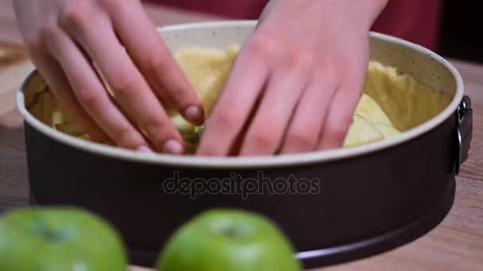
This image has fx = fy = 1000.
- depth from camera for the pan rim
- About 20.2 inches
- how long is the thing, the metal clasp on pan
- About 1.9 inches
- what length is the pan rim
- About 8.8 inches
